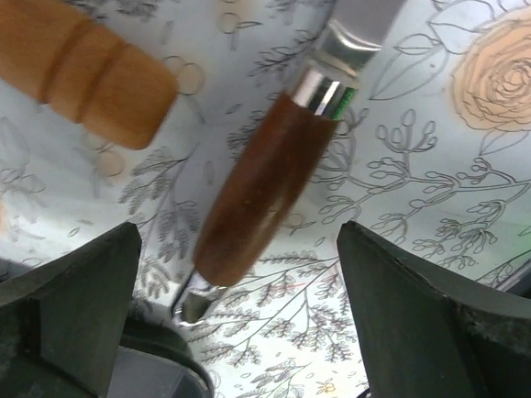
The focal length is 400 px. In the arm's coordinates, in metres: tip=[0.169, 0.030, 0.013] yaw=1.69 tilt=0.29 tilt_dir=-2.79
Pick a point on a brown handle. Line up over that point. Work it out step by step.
Brown handle: pixel (66, 60)
Going straight down, the gripper lands at: (239, 231)
Error right in the image ≈ -0.043 m
Error up in the image ≈ 0.068 m
Image right, in the arm's axes = (cos(yaw), sin(yaw)) = (cos(1.69), sin(1.69)) = (-0.119, 0.993)
Image up, in the arm's axes = (-sin(yaw), cos(yaw)) = (-0.993, -0.119)
Move = error right · image right + error up · image up = -0.043 · (-0.119, 0.993) + 0.068 · (-0.993, -0.119) = (-0.062, -0.051) m
Goal = tip + move = (0.169, 0.030) + (-0.062, -0.051) = (0.107, -0.021) m
Distance to move = √((-0.062)² + (-0.051)²) = 0.080 m
Already lined up (within 0.02 m)? 0.080 ≥ 0.02, so no
